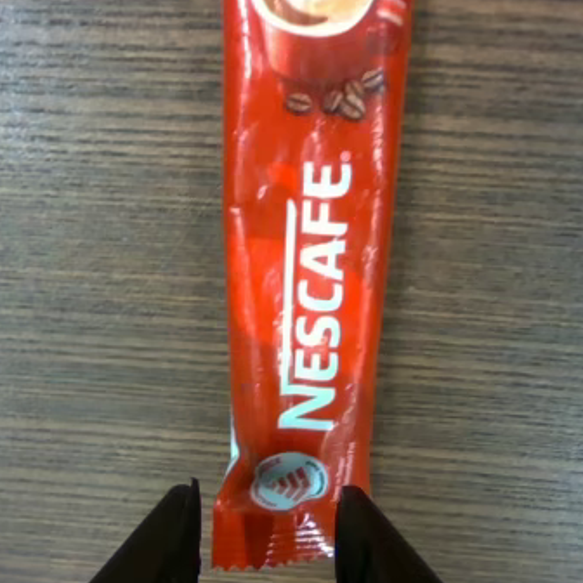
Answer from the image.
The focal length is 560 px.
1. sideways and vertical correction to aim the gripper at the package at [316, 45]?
7 mm to the right and 72 mm up, then it's aligned.
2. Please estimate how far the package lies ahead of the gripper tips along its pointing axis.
19 mm along the approach axis.
